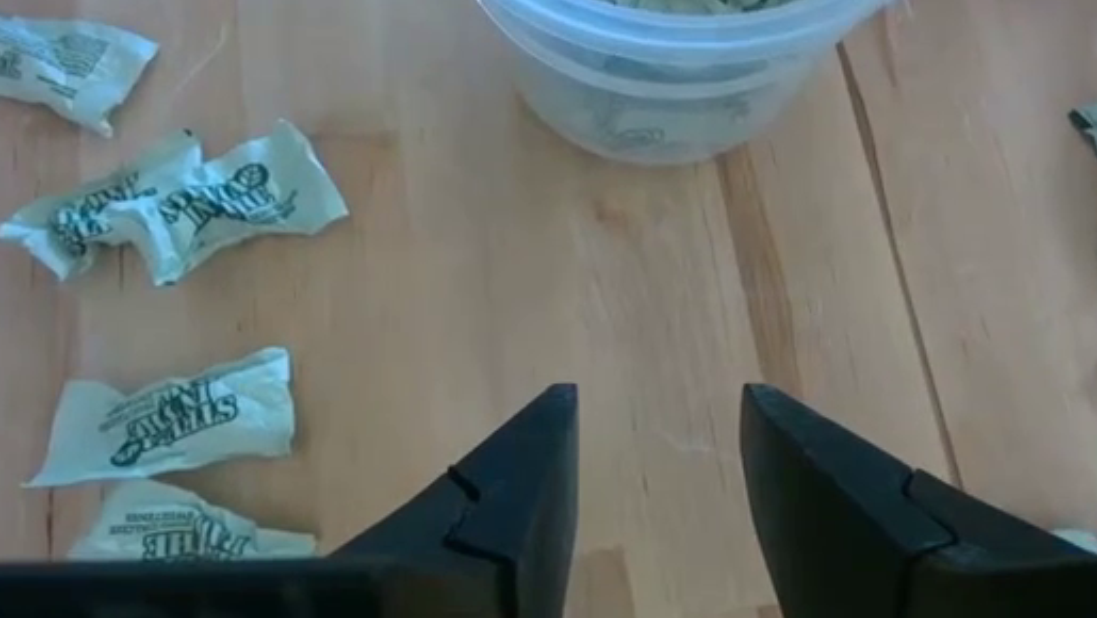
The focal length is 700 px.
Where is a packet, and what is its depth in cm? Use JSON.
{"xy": [56, 62], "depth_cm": 19.2}
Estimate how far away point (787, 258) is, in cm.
19.2
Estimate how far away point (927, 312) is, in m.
0.19
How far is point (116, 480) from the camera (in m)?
0.17
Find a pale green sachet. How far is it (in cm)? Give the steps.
Location: (214, 416)
Endpoints: (51, 436), (291, 399)
Apparent span = √((291 − 51)² + (436 − 399)²) = 243 px
Real span ≈ 5.7 cm
Depth = focal length × real span / apparent span = 700 × 5.7 / 243 = 16.4 cm
